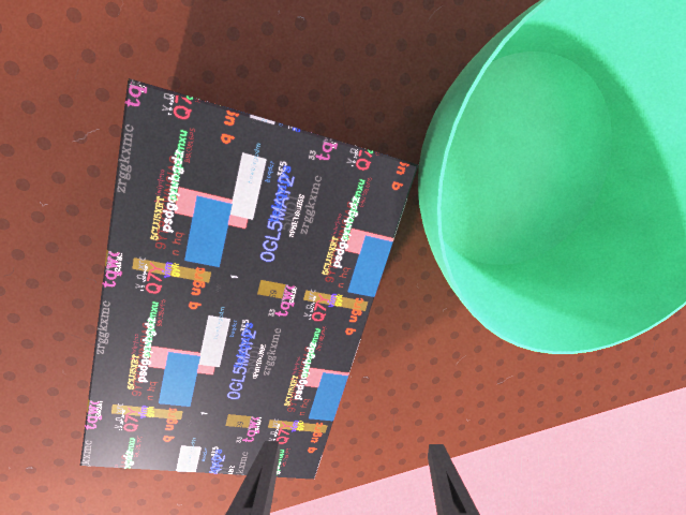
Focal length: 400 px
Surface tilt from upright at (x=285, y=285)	90 deg
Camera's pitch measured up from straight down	22 deg
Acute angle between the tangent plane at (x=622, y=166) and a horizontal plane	67 deg
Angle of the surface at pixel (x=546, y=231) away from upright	90 deg
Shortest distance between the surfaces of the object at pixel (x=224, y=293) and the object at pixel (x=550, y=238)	0.2 in
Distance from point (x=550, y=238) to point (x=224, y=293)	6.8 in
